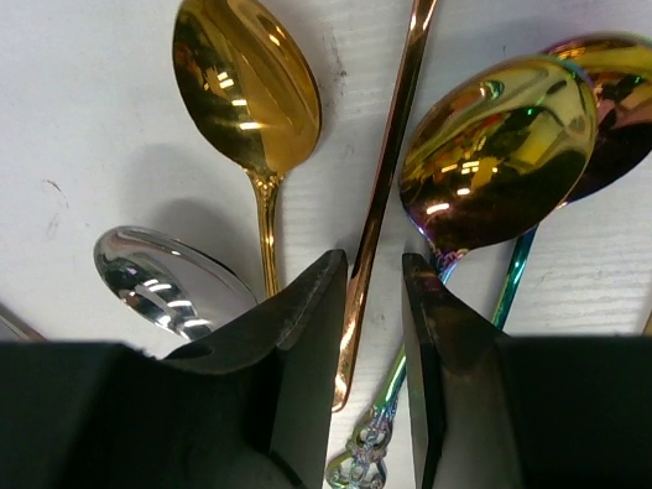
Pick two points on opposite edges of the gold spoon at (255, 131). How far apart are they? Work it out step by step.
True size: about 2.9 cm
Opposite edges: (216, 148), (320, 104)
Size in pixels = sqrt((320 - 216)^2 + (148 - 104)^2) = 113 px
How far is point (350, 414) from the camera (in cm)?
18.7
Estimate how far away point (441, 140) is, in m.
0.109
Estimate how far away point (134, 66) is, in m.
0.127
